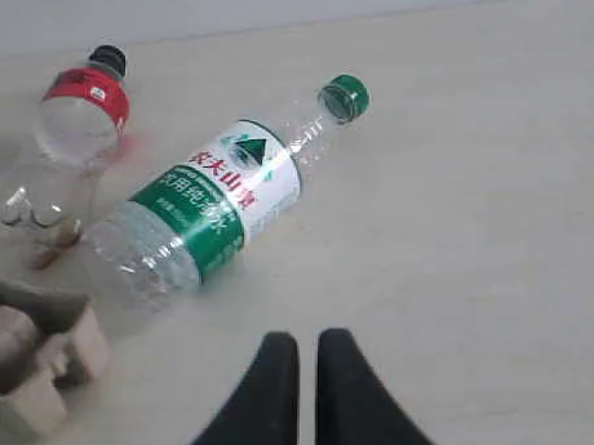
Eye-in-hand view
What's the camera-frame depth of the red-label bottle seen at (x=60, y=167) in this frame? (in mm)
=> Its depth is about 458 mm.
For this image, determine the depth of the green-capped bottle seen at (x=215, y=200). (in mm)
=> Its depth is about 356 mm.
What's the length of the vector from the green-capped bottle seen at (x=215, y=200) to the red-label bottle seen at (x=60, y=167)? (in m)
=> Roughly 0.162 m in a straight line.
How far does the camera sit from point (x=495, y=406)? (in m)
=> The depth is 0.288 m.
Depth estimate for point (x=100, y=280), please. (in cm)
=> Maybe 35.0 cm.
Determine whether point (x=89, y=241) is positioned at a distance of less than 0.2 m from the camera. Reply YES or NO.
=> NO
